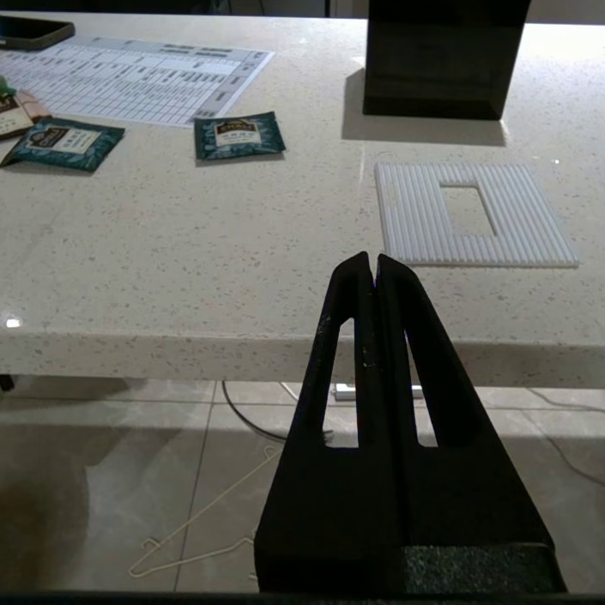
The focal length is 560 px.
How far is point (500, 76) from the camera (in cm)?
50.6
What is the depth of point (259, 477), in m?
1.197
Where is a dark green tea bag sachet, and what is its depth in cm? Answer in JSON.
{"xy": [245, 136], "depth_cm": 48.8}
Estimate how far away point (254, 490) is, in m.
1.179
